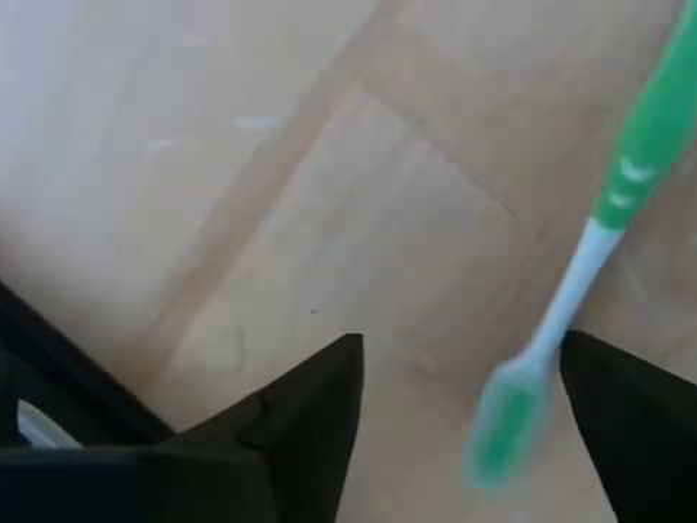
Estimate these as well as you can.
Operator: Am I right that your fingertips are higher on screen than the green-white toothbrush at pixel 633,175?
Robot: no
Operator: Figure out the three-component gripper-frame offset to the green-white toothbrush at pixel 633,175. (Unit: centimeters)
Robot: right 3.8 cm / up 3.9 cm / forward 0.9 cm
